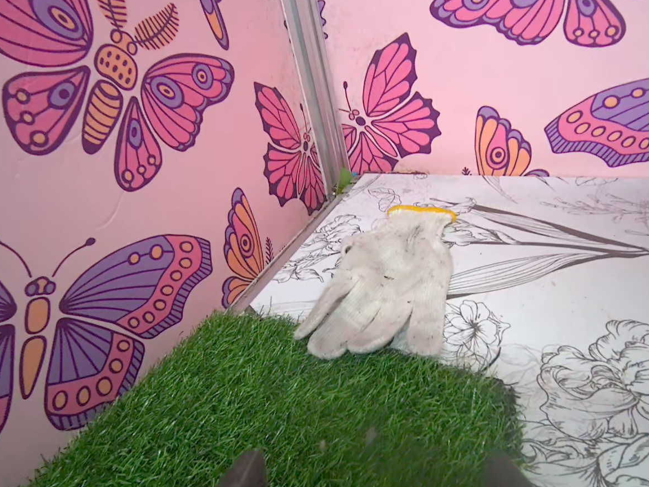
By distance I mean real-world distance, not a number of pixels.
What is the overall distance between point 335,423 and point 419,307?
0.376 ft

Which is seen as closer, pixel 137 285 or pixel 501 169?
pixel 137 285

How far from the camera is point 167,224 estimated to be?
37.5 cm

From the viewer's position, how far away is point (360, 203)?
0.496 metres

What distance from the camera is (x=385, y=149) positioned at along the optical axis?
0.531 m

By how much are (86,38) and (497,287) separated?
362 millimetres

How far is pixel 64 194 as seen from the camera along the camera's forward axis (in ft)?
0.989

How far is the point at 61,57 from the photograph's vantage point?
0.962 ft

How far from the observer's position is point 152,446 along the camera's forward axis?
253 millimetres

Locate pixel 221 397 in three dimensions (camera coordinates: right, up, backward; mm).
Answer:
(-71, -103, -274)

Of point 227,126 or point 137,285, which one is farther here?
point 227,126

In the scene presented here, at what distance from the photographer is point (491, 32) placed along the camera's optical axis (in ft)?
1.308

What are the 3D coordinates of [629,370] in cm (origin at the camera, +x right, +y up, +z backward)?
(19.6, -7.6, -21.1)

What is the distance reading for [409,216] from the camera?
0.416m

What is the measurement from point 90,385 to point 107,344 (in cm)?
3.1

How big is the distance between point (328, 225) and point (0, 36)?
0.994 ft

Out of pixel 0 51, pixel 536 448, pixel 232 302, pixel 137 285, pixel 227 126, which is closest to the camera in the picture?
pixel 536 448

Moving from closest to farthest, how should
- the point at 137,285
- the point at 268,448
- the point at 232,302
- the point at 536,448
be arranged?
1. the point at 536,448
2. the point at 268,448
3. the point at 137,285
4. the point at 232,302

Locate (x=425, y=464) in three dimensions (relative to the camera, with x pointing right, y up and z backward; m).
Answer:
(0.056, -0.114, -0.195)

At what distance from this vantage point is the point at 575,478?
0.175 metres

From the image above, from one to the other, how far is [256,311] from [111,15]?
0.246 metres

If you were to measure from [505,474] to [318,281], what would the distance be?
307mm

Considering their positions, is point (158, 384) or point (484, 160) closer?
point (158, 384)
